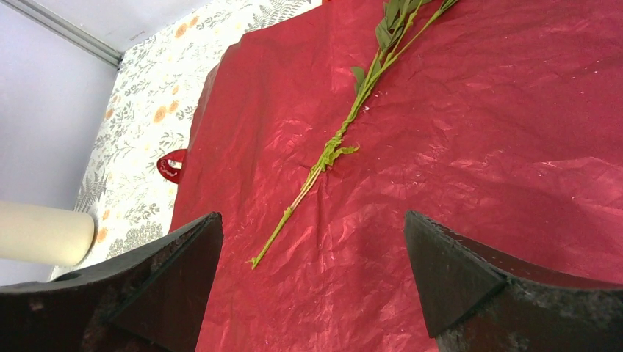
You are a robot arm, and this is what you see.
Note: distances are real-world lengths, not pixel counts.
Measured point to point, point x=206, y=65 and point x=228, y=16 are 10.3 cm apart.
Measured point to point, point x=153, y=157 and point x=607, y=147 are 59.7 cm apart.
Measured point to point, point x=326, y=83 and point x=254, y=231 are 19.6 cm apart.
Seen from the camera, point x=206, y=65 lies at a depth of 56.0 cm.
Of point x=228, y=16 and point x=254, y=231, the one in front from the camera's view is point x=254, y=231.
